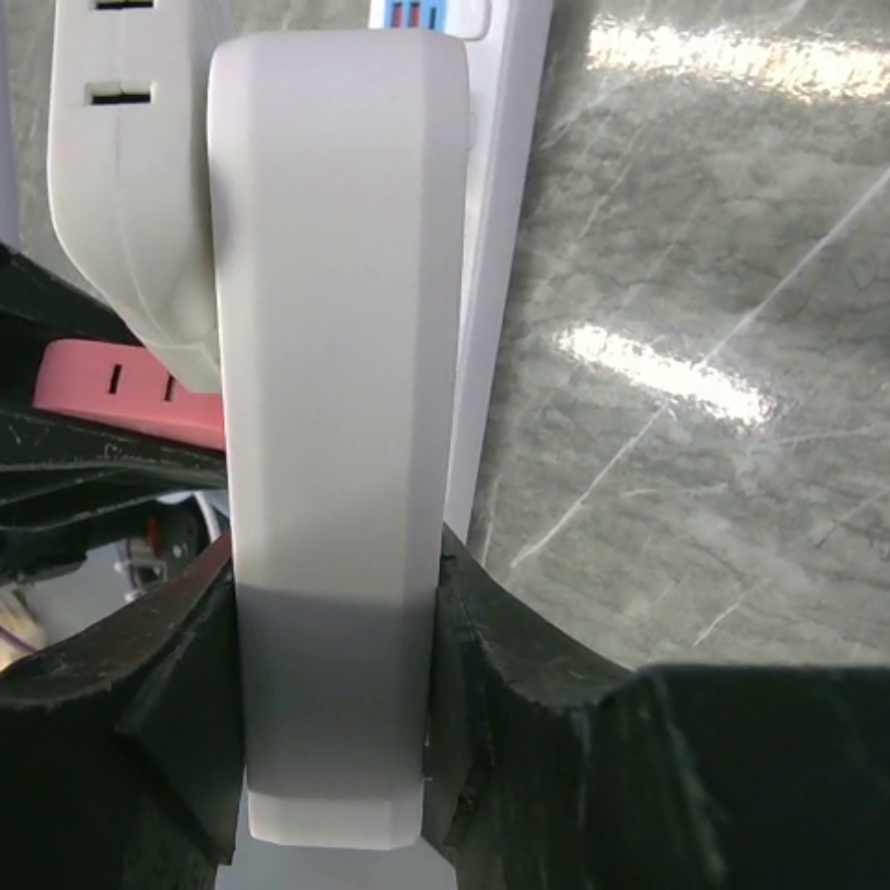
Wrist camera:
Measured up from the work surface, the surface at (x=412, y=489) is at 8.7 in.
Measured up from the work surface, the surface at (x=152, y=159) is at 9.6 in.
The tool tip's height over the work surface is 7.8 in.
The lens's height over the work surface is 11.5 in.
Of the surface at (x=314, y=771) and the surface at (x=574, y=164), the surface at (x=574, y=164) is lower.
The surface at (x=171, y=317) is 9.5 in above the work surface.
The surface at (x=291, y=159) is 9.2 in above the work surface.
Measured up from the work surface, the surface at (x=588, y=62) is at 0.0 in.
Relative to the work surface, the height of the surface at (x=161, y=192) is 9.6 in.
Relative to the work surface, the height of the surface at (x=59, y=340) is 8.7 in.
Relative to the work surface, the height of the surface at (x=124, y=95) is 9.6 in.
